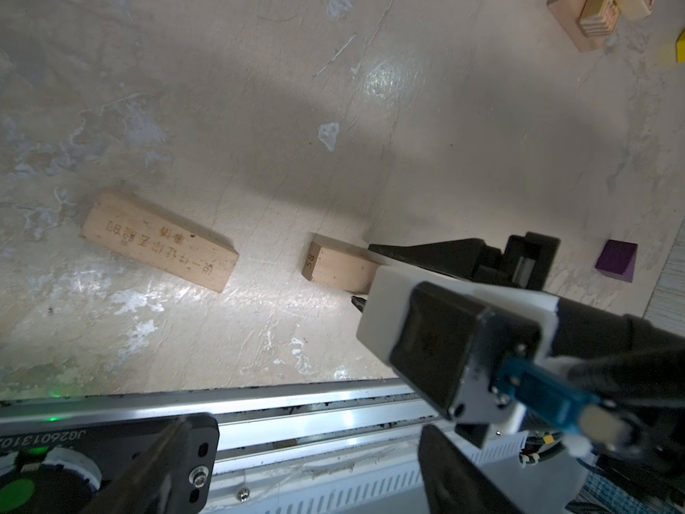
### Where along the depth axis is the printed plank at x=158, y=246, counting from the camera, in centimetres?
14.0 centimeters

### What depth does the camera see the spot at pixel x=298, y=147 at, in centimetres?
18.2 centimeters

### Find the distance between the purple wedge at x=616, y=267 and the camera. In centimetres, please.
44.3 centimeters

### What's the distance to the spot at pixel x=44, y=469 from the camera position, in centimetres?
13.2 centimeters

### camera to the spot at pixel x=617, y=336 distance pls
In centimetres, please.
14.7 centimeters

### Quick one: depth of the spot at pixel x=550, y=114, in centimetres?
31.3 centimeters

